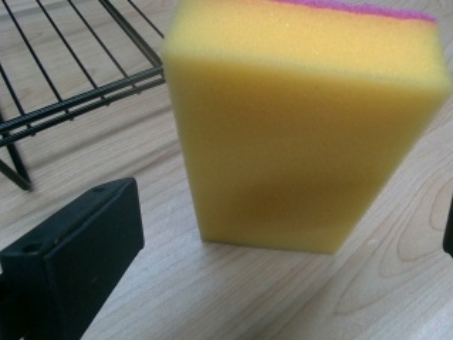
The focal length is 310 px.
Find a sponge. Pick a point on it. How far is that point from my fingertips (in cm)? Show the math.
Where the fingertips would meet: pixel (287, 191), depth ≈ 11.4 cm
Sponge: pixel (301, 128), depth ≈ 8.5 cm
Forward = object depth - fingertip depth = 8.5 - 11.4 = -2.9 cm
Right of the fingertips ≈ 0.1 cm
Down from the fingertips ≈ -1.9 cm
Total distance = sqrt(forward^2 + right^2 + down^2) = sqrt((-2.9)^2 + 0.1^2 + (-1.9)^2) = 3.5 cm
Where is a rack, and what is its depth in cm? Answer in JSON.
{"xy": [51, 78], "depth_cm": 21.3}
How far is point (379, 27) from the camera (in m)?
0.08
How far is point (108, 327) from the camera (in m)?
0.13
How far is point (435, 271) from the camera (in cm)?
15.9
